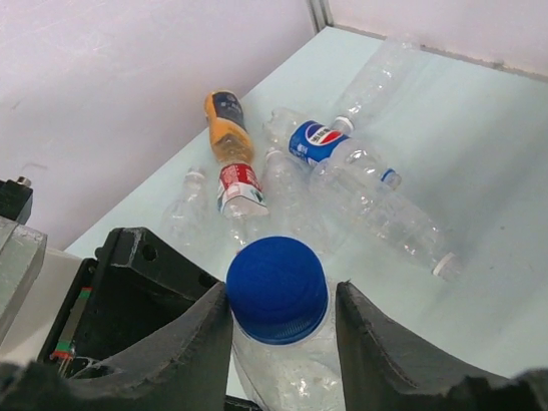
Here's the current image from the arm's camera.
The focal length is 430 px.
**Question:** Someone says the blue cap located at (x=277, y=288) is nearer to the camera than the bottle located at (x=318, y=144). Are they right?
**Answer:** yes

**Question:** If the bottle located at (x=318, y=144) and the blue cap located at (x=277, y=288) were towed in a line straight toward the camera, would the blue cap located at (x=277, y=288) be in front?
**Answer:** yes

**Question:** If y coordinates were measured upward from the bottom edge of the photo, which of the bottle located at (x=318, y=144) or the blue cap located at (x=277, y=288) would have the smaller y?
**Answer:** the blue cap

